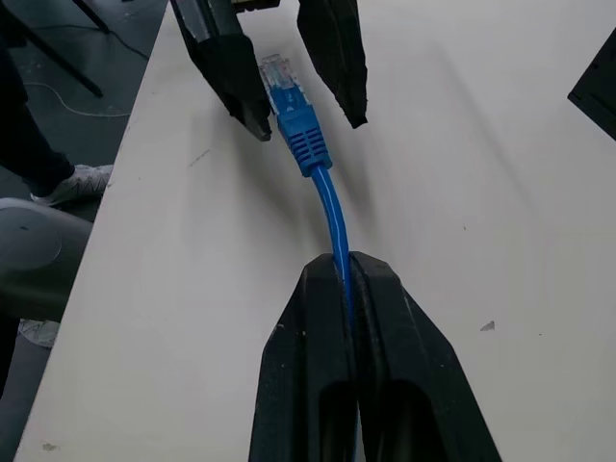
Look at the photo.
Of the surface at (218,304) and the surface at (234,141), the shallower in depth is the surface at (218,304).
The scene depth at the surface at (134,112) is 8.3 inches.
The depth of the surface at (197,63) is 5.0 inches.
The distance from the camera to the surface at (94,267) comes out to 6.4 inches.
